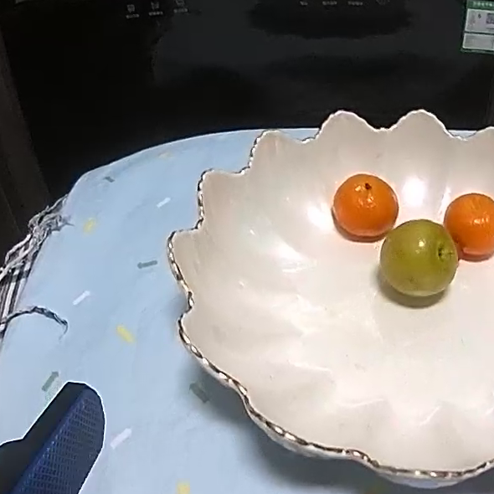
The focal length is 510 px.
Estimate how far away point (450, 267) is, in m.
0.303
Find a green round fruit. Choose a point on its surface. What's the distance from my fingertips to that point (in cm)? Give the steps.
Where the fingertips would meet: pixel (302, 379), depth ≈ 13.1 cm
Green round fruit: pixel (418, 258), depth ≈ 29.5 cm
Ahead = object depth − fingertip depth = 29.5 − 13.1 = 16.4 cm
Right of the fingertips ≈ 6.8 cm
Down from the fingertips ≈ -2.8 cm
Straight-line distance = √(ahead² + right² + down²) = √(16.4² + 6.8² + (-2.8)²) = 18.0 cm
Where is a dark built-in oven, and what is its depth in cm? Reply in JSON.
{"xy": [252, 53], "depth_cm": 54.3}
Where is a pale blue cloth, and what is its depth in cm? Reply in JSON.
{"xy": [111, 310], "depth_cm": 32.2}
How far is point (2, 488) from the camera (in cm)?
6.7
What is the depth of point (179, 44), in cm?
53.0
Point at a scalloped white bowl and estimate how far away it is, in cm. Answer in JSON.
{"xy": [311, 362], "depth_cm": 28.7}
